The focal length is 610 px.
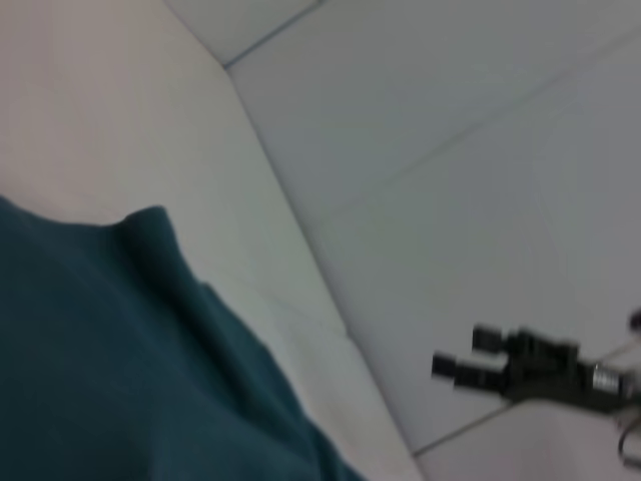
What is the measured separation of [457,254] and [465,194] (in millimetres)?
93

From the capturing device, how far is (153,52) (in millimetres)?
769

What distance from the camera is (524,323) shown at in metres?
0.805

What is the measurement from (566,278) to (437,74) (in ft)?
1.269

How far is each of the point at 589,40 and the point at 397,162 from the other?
32.6cm

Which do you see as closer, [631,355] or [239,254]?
[239,254]

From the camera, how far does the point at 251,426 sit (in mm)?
342

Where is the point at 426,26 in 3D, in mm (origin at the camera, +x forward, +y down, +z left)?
(1013, -360, -185)

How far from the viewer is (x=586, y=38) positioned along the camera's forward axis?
90.5cm

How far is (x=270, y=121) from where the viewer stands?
1081 mm

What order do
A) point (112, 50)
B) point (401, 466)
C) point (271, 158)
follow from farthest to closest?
point (271, 158)
point (401, 466)
point (112, 50)

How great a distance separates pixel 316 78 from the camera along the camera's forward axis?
1.069 m

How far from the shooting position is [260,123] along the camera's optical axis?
1085mm

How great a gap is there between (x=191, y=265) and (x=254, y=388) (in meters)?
0.169

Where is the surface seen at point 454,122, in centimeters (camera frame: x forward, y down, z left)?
(94.7, -18.9, -21.7)

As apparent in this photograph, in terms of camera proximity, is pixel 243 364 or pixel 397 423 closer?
pixel 243 364

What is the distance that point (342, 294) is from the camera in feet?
3.026

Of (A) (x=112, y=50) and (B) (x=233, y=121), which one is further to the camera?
(B) (x=233, y=121)

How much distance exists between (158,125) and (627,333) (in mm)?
604

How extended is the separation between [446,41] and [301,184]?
1.075 ft

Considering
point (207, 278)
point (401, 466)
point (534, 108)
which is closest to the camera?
point (207, 278)

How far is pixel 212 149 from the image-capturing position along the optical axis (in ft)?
2.531

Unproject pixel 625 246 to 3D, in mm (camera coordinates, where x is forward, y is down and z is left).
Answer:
(789, 1, -399)
